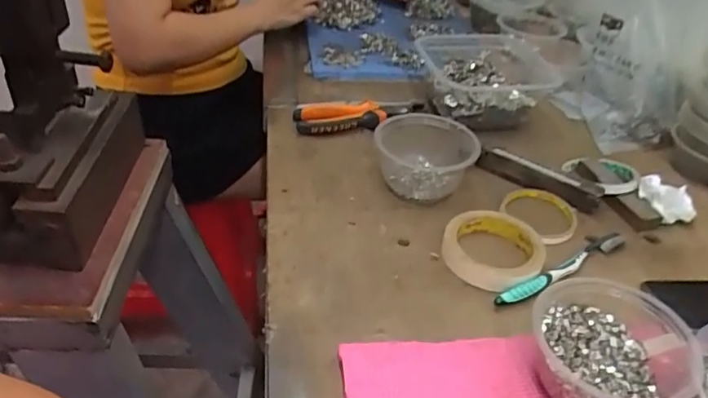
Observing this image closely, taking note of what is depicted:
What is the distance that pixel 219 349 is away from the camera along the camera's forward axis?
984 millimetres

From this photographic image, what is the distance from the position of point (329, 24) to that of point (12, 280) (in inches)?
25.49

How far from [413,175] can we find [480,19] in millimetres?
663

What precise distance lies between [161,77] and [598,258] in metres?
0.72

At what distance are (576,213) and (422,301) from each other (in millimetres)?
236

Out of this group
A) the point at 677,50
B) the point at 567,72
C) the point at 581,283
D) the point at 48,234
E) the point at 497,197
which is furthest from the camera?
the point at 567,72

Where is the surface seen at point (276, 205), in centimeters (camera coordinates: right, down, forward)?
(-8.2, 0.6, 59.1)

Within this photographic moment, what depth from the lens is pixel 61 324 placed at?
1.747 ft

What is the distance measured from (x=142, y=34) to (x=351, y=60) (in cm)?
30.8

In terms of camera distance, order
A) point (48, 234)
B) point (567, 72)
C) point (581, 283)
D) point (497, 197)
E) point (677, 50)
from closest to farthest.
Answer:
point (581, 283), point (48, 234), point (497, 197), point (677, 50), point (567, 72)

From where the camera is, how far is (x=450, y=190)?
0.65 m

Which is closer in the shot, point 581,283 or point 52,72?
point 581,283

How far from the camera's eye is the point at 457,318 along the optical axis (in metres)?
0.49

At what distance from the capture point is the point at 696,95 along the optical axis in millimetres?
694

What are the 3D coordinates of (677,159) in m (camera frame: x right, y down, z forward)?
(0.431, -0.053, 0.746)

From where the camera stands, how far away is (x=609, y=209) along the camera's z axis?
634 mm

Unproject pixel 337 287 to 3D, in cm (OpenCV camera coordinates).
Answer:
(-1.5, 8.0, 50.9)

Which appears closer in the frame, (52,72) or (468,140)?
(52,72)

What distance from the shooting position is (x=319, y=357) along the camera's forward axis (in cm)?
45.4

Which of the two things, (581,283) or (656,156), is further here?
(656,156)

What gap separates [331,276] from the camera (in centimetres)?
51.7

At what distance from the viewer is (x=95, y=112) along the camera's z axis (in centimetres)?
62.0

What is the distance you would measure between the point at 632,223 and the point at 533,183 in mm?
114
